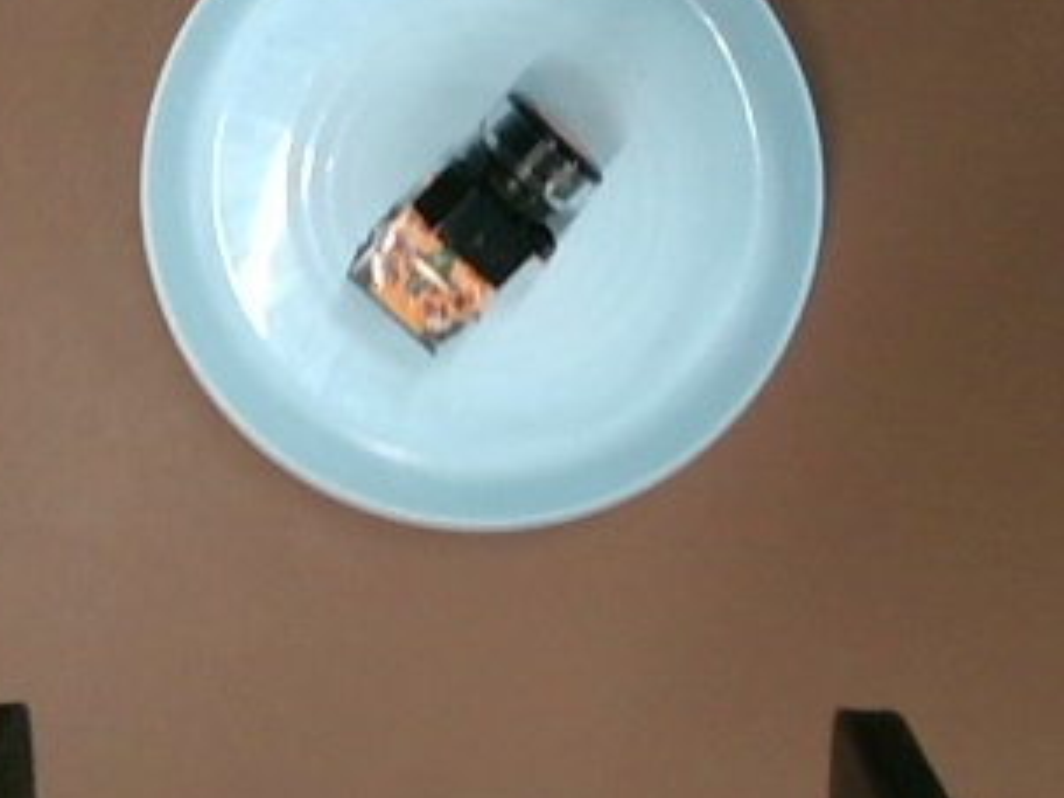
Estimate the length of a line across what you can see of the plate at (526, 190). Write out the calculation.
Physical size ≈ 18.6 cm
Opposite edges: (141, 190), (820, 190)
Size in the image = 820 - 141 = 679 px
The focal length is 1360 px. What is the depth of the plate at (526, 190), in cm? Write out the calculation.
Depth = focal length * physical size / size in the image = 1360 * 18.6 / 679 = 37.3 cm
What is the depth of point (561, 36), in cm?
37.5
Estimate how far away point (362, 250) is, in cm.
36.8
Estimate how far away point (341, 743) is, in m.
0.418
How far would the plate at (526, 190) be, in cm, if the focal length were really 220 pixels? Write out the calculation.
Depth = focal length * physical size / size in the image = 220 * 18.6 / 679 = 6.0 cm
